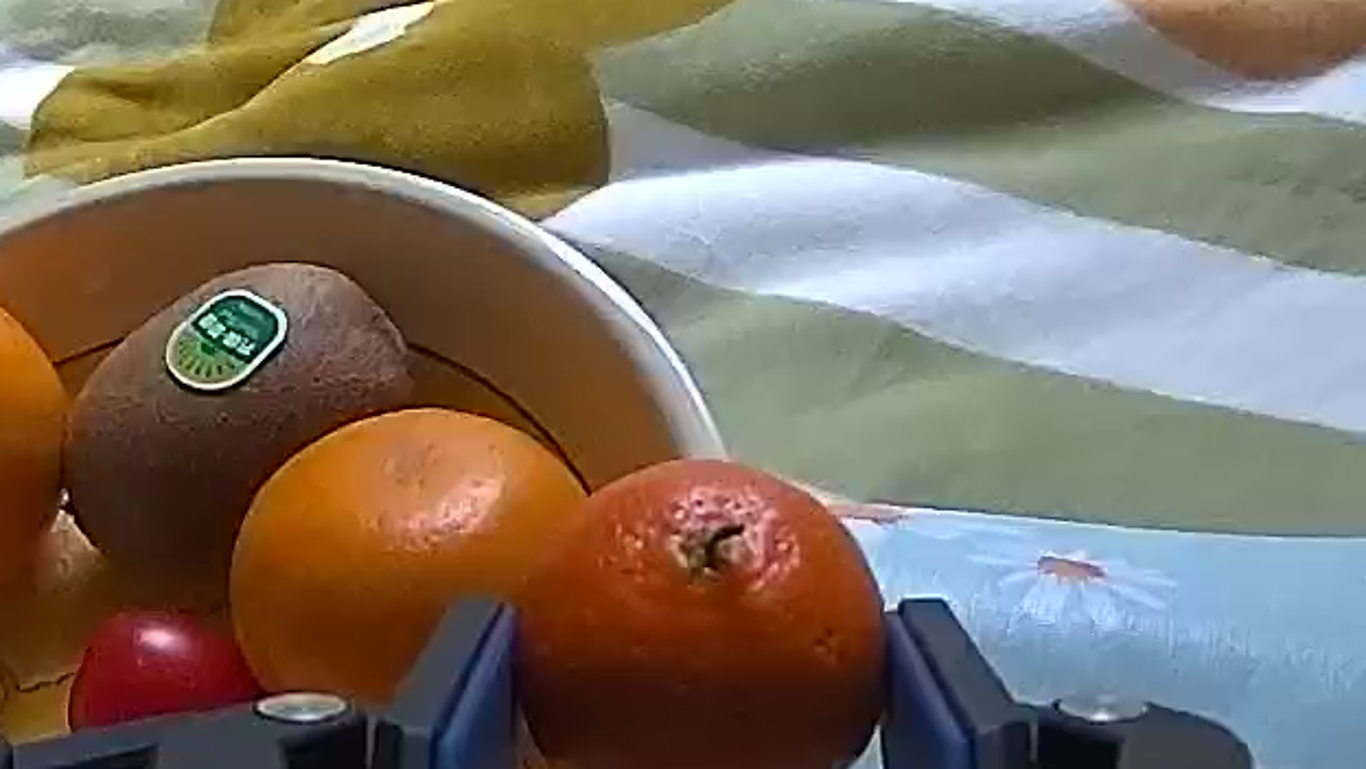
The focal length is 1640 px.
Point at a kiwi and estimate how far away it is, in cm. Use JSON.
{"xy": [261, 360], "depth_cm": 26.6}
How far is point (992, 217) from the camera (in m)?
0.572
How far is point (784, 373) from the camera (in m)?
0.535
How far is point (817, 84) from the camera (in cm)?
60.5
